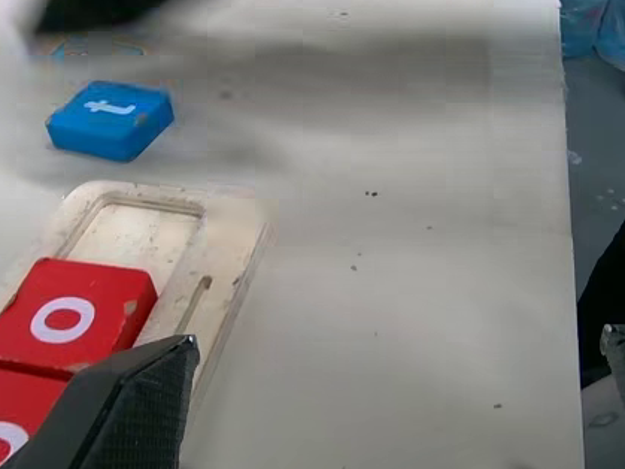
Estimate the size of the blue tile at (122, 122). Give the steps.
Actual size ≈ 3.3 cm
Opposite edges: (58, 111), (162, 129)
Size in pixels = √((162 - 58)² + (129 - 111)²) = 106 px
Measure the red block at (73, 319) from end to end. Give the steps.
Actual size ≈ 3.2 cm
Opposite edges: (3, 310), (141, 328)
Size in pixels = √((141 - 3)² + (328 - 310)²) = 139 px
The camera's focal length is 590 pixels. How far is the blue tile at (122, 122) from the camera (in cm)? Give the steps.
Distance = focal length · actual size / size in pixels = 590 · 3.3 / 106 = 18.4 cm
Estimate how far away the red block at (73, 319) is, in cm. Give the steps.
Distance = focal length · actual size / size in pixels = 590 · 3.2 / 139 = 13.6 cm
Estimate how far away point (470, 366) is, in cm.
14.2
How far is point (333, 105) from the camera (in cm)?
21.5
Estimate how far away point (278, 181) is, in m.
0.186
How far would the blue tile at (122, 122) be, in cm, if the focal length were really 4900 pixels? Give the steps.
Distance = focal length · actual size / size in pixels = 4900 · 3.3 / 106 = 152.5 cm
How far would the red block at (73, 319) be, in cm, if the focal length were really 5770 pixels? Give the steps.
Distance = focal length · actual size / size in pixels = 5770 · 3.2 / 139 = 132.8 cm
